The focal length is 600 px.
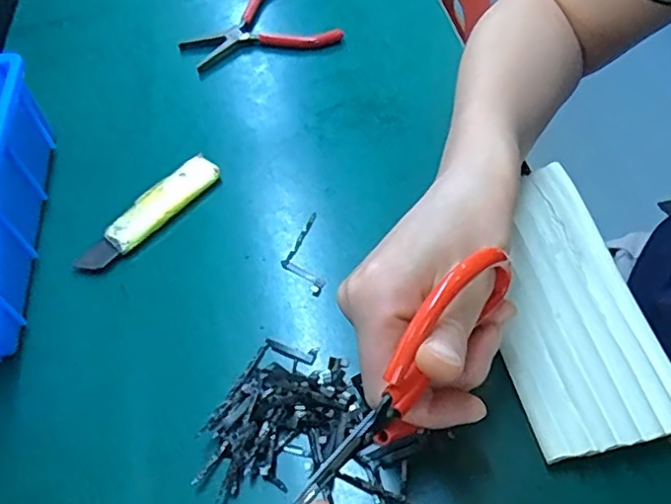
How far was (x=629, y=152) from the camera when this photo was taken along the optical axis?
0.555 metres

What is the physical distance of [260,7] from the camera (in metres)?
0.520

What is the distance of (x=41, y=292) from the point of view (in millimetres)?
375

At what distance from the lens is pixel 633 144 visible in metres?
0.552

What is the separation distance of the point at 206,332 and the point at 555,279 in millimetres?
200

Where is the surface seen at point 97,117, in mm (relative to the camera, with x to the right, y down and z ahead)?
(-183, -104, 479)

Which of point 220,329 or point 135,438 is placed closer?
point 135,438

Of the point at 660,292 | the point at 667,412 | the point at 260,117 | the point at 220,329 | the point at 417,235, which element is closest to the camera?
the point at 417,235

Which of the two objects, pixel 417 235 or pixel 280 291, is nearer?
pixel 417 235

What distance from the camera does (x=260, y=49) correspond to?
1.616ft

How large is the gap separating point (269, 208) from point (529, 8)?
0.699ft

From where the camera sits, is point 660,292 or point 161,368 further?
point 660,292

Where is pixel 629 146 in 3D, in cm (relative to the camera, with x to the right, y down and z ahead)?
(27.7, -9.9, 55.4)

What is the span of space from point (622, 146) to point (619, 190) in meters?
0.041

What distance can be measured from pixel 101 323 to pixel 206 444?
105 mm

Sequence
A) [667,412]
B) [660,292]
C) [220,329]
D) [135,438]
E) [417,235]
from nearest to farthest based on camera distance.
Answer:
1. [417,235]
2. [667,412]
3. [135,438]
4. [220,329]
5. [660,292]

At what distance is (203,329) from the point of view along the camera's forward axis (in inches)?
13.80

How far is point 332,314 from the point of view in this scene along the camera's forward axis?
346 millimetres

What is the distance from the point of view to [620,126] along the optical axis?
21.88 inches

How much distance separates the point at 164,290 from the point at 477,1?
3.284 ft

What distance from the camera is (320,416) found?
1.016 feet

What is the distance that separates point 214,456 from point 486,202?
0.181 metres

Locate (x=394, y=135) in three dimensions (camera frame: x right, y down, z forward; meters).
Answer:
(0.042, -0.082, 0.427)
